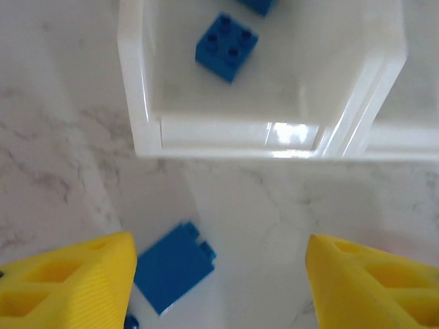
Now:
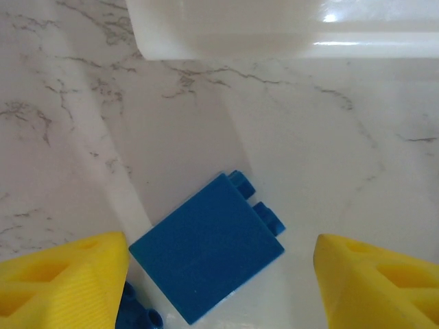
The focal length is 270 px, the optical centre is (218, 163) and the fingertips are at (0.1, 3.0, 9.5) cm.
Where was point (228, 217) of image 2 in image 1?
[183, 249]
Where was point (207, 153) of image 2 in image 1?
[172, 209]
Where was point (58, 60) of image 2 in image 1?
[78, 148]
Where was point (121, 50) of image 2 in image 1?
[120, 143]
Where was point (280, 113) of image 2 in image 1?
[219, 184]
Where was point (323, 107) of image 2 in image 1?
[245, 181]
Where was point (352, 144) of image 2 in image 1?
[263, 204]
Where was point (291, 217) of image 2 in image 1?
[226, 249]
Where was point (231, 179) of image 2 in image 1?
[185, 227]
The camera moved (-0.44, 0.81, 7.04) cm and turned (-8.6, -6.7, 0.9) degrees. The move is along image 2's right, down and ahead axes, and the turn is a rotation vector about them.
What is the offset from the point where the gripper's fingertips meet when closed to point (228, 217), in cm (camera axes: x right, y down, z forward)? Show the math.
Same point in image 1: (183, 249)
Lens distortion: small
With the camera's turn undone = (183, 249) rotated by (8.6, 6.7, -0.9) degrees = (216, 206)
Disparity in x = 216 - 228 = -12 px
Pixels from centre = 216 - 218 = -2 px
Depth = (focal length * move right - pixels from centre * move ahead) / disparity = (270 * (-0.44) - (-2) * 7.04) / (-12) = (-118.8 - (-14.08)) / (-12) = -104.72 / (-12) = 8.7 cm
Right of the camera = (x - centre x) * depth / focal length = (228 - 218) * 8.7 / 270 = 0.3 cm
Down from the camera = (y - centre y) * depth / focal length = (217 - 163) * 8.7 / 270 = 1.7 cm
Offset = (right, down, depth) - fingertips = (0.3, 1.7, 8.7) - (0.1, 3.0, 9.5) = (0.2, -1.3, -0.8) cm
Would the fingertips close on that exact spot? maybe
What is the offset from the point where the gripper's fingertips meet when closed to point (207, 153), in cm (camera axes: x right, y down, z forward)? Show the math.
Same point in image 1: (172, 209)
Lens distortion: small
With the camera's turn undone = (172, 209) rotated by (8.6, 6.7, -0.9) degrees = (205, 168)
Disparity in y = 168 - 153 = 15 px
Pixels from centre = 168 - 163 = 5 px
Depth = (focal length * move down - pixels from centre * move ahead) / disparity = (270 * 0.81 - 5 * 7.04) / 15 = (218.7 - 35.2) / 15 = 183.5 / 15 = 12.2 cm
Right of the camera = (x - centre x) * depth / focal length = (207 - 218) * 12.2 / 270 = -0.5 cm
Down from the camera = (y - centre y) * depth / focal length = (153 - 163) * 12.2 / 270 = -0.5 cm
Offset = (right, down, depth) - fingertips = (-0.5, -0.5, 12.2) - (0.1, 3.0, 9.5) = (-0.6, -3.5, 2.7) cm
Would the fingertips close on that exact spot? no
